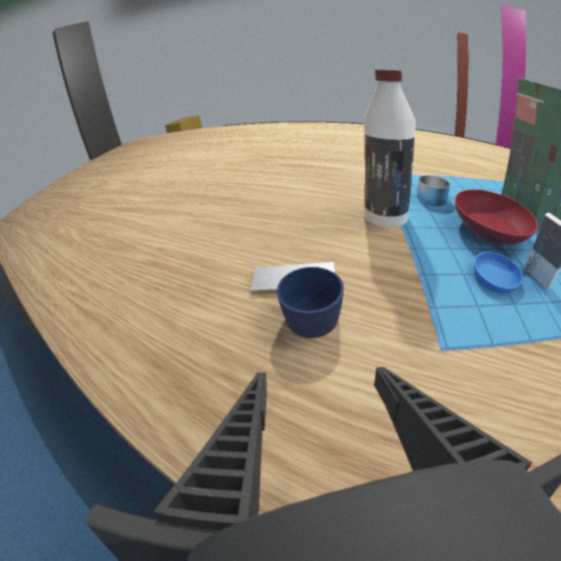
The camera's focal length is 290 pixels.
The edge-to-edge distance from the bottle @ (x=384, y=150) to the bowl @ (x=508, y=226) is 6.0cm.
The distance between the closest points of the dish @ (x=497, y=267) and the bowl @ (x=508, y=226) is 1.7cm.
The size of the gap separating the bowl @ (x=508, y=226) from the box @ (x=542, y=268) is 1.6cm.
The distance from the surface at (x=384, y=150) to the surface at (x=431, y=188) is 12.6cm.
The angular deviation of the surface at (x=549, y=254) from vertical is 0 degrees.
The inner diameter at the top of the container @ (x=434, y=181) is 4.8cm.
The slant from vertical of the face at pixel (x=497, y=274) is 90 degrees.
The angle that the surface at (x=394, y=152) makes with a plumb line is 0 degrees.
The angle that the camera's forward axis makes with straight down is 49 degrees.
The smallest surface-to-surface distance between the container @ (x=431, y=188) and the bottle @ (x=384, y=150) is 4.5cm.
